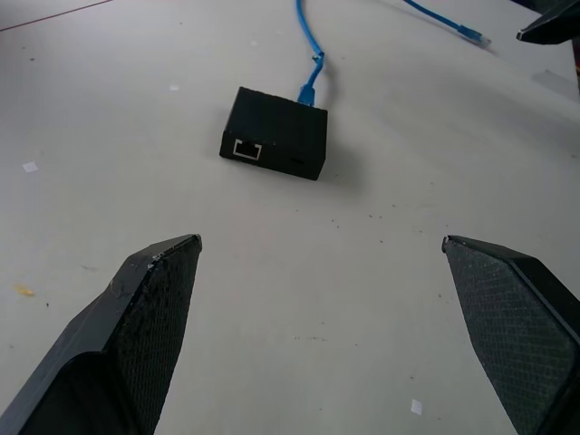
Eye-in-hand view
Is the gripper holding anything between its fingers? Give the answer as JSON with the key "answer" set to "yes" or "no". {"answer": "no"}
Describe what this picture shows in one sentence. A small black box with a network-style port and a blue cable plugged into its far side sits on a pale, slightly littered surface, with two dark gripper fingers at the lower edges of the view.
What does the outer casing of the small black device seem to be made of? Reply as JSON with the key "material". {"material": "plastic or metal"}
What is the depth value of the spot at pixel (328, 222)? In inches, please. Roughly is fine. 7 inches.
